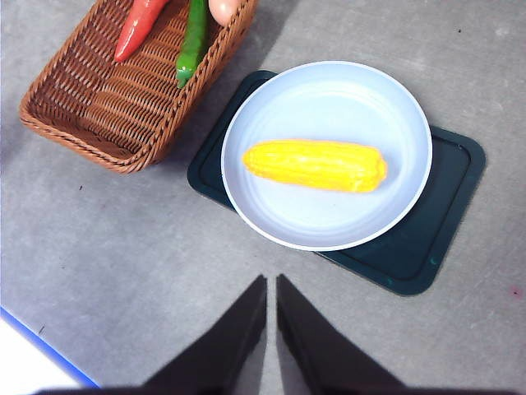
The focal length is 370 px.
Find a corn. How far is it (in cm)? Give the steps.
Pixel: (322, 164)
Edges: (242, 157), (386, 170)
Size in pixels = sqrt((386 - 242)^2 + (170 - 157)^2) = 145 px
True size ≈ 13.5 cm
Distance = focal length * true size / size in pixels = 370 * 13.5 / 145 = 34.4 cm
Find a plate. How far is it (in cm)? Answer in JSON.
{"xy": [349, 102], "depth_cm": 38.9}
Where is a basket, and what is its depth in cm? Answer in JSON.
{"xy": [119, 114], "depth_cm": 44.8}
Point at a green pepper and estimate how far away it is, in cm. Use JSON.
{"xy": [192, 53], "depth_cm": 41.8}
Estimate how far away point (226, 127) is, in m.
0.42
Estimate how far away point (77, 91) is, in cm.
45.2
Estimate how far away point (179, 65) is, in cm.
41.4
